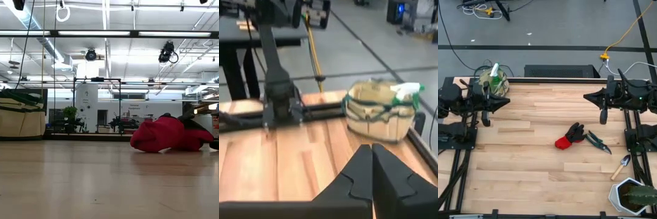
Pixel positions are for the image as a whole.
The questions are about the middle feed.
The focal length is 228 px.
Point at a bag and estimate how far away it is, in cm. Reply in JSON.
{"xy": [380, 112], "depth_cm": 61.0}
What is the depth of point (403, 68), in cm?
330.2
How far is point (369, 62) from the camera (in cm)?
341.1
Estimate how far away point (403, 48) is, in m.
3.966
